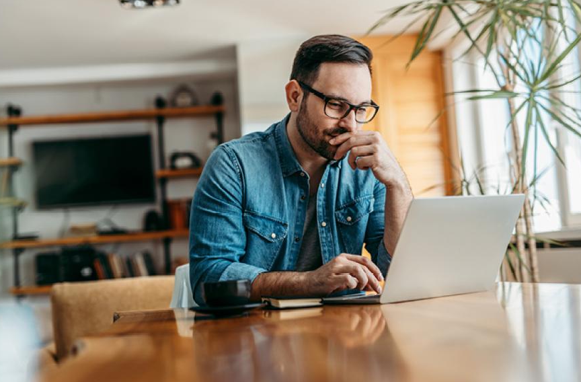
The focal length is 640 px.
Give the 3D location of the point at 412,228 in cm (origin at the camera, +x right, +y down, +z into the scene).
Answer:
(20, 6, 104)

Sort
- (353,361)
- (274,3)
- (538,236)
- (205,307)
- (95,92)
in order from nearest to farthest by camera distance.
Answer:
1. (353,361)
2. (205,307)
3. (538,236)
4. (274,3)
5. (95,92)

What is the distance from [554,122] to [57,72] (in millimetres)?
4261

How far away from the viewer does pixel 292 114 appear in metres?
1.70

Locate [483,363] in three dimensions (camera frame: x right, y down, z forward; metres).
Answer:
(0.16, 0.14, 0.53)

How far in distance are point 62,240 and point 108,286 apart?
156 inches

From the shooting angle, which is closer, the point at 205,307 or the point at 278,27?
the point at 205,307

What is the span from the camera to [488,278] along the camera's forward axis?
1.22 m

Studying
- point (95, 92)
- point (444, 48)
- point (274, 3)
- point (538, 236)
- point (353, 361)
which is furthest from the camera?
point (95, 92)

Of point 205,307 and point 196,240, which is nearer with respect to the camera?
point 205,307

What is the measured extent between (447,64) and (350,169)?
12.4ft

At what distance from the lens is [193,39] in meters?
5.15

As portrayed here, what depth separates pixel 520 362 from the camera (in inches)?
20.5

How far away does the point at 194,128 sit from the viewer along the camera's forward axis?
6.33 meters

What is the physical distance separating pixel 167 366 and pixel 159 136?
19.0 ft

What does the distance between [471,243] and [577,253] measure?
7.14 ft

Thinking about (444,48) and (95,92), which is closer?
(444,48)

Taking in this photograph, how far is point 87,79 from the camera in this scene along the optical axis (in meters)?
5.80

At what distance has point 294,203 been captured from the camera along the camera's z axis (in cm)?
157

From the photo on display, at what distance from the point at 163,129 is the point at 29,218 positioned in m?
1.56

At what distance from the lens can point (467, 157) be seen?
4960mm

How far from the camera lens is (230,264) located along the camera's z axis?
1.30 metres

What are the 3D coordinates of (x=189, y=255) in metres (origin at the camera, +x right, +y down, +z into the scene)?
(-0.22, 0.14, 1.41)
